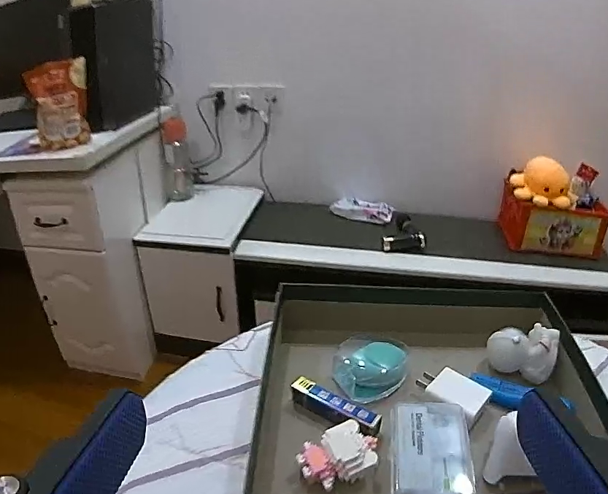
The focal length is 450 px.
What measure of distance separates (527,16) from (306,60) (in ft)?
2.31

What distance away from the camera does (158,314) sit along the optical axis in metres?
1.36

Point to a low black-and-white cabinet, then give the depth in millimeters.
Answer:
[433, 255], 1213 millimeters

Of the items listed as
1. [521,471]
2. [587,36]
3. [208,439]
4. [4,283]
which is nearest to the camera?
[521,471]

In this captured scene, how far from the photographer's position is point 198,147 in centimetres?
147.5

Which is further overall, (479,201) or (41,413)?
(479,201)

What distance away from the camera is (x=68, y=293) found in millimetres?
1165

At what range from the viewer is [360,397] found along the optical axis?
369mm

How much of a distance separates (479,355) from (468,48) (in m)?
1.10

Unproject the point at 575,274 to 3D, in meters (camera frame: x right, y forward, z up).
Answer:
(0.787, 1.134, -0.076)

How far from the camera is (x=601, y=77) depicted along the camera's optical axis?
45.30 inches

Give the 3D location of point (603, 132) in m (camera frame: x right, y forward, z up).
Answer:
(1.000, 1.230, 0.396)

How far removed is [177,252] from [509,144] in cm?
107.4

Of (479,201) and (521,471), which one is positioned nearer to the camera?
(521,471)

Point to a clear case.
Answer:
(430,449)

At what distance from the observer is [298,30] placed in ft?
4.12

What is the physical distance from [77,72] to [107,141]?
7.80 inches

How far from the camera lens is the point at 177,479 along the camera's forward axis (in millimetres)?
298

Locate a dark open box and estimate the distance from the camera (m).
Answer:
(264,401), 0.317 m

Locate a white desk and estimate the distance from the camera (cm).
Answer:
(45, 175), 99.7 cm

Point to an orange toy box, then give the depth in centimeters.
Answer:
[554, 211], 116.9 centimeters

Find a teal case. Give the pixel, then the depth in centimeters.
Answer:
(371, 365), 37.3 centimeters

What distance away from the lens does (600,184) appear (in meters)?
1.31
